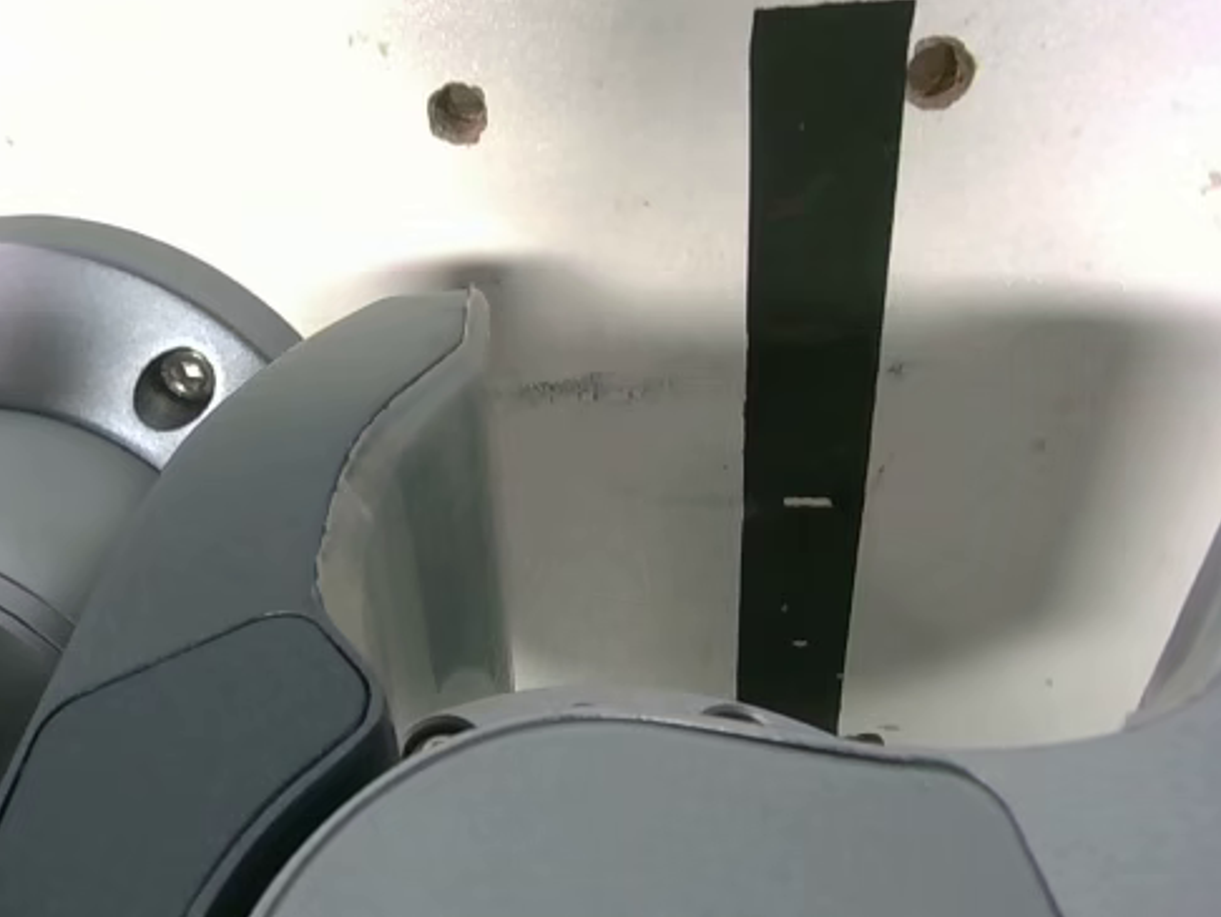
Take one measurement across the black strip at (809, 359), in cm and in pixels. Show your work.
True size ≈ 2.0 cm
Opposite edges: (748, 353), (878, 366)
Size in the image = √((878 − 748)² + (366 − 353)²) = 131 px
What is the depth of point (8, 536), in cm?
13.0
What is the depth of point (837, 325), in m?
0.149
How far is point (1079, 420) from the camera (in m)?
0.152
